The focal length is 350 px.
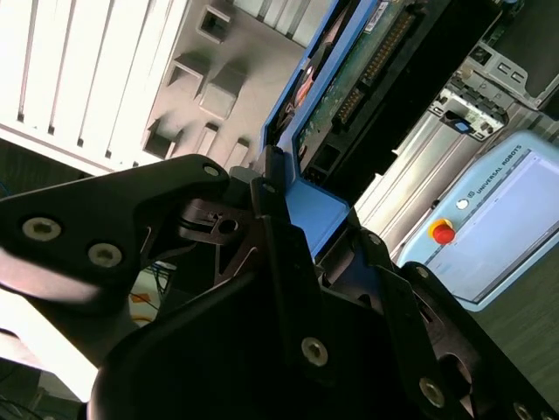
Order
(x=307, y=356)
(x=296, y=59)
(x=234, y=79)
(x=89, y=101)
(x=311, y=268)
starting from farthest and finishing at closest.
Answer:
(x=89, y=101) > (x=296, y=59) > (x=234, y=79) > (x=311, y=268) > (x=307, y=356)

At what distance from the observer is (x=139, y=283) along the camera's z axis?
152.9 centimetres

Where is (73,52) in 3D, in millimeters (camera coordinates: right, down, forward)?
(-256, -194, 427)

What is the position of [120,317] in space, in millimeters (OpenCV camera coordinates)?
(-32, 22, 70)

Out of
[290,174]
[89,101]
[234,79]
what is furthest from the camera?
[89,101]

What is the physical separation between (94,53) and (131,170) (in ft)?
1.399

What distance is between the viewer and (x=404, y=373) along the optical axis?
7.3cm

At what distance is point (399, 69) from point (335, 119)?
2.7 cm

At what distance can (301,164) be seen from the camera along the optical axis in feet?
0.459

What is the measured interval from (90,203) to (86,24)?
1.450ft

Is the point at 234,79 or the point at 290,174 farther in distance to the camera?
the point at 234,79

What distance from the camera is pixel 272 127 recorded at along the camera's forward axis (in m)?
0.233

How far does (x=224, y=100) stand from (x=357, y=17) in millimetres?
190

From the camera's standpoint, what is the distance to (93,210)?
76mm

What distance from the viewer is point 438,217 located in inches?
19.84

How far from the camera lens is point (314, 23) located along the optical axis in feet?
1.344

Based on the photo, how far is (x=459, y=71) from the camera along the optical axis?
323 mm

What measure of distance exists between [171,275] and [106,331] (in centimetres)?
135.9

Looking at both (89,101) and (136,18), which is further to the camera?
(89,101)

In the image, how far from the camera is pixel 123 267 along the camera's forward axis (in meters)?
0.068

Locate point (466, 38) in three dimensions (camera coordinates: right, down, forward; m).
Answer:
(0.058, -0.052, 0.105)

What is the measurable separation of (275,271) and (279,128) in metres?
0.148

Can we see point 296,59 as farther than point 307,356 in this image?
Yes
